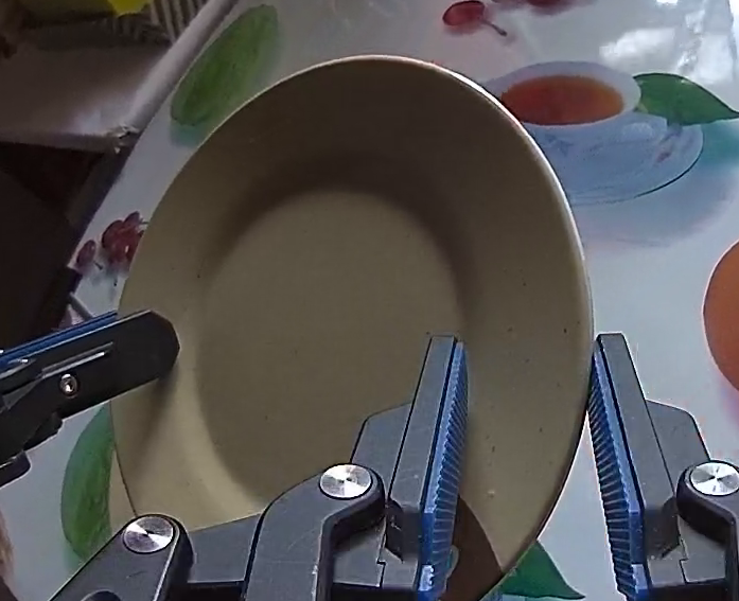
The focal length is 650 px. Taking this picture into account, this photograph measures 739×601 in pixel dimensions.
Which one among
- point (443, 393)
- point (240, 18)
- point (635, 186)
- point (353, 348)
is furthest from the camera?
point (240, 18)

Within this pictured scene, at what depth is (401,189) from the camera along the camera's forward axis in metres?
0.152

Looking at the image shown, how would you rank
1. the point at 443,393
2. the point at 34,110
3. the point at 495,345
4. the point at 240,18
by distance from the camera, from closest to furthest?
the point at 443,393 < the point at 495,345 < the point at 240,18 < the point at 34,110

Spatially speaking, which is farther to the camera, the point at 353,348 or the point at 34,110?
the point at 34,110

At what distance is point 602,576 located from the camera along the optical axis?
0.159 m

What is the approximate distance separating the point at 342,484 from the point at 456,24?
0.250 m

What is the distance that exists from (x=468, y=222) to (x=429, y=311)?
0.021 metres

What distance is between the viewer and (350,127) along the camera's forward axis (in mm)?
162

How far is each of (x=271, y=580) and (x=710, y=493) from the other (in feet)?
0.178

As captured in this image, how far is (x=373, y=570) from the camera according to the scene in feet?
0.250

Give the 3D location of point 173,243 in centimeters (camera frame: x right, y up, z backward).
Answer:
(-6.0, 1.5, -19.3)

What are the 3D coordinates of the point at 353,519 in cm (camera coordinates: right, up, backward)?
(-0.3, -2.9, -8.2)

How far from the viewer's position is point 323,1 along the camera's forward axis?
347 millimetres

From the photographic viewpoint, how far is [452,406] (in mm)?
103

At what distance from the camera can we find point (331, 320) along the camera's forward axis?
0.159 m

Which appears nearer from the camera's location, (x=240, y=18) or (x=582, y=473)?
(x=582, y=473)

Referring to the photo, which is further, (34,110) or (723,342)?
(34,110)

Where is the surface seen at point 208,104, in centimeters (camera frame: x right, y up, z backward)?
(-9.7, 10.8, -35.8)

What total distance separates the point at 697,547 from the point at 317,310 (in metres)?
0.110

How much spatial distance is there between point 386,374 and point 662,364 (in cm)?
8.4

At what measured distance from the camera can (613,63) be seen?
226 mm

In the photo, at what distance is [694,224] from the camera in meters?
0.185

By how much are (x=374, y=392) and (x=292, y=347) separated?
29 mm
